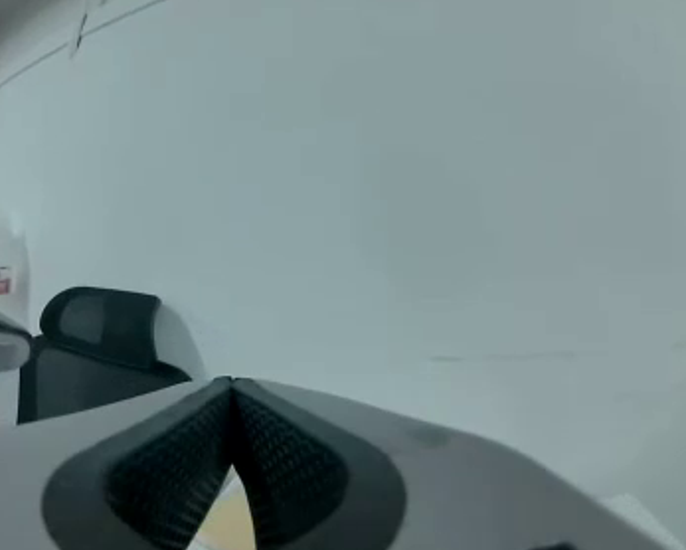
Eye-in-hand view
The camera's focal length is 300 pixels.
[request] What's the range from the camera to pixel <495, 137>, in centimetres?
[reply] 62.1 cm, roughly.
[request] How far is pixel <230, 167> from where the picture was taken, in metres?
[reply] Looks like 0.637 m.
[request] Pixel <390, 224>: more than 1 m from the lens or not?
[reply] no
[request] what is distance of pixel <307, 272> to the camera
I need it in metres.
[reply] I'd say 0.633 m.
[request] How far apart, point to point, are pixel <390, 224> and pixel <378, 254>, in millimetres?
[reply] approx 65 mm
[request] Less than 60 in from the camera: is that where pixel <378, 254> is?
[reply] yes
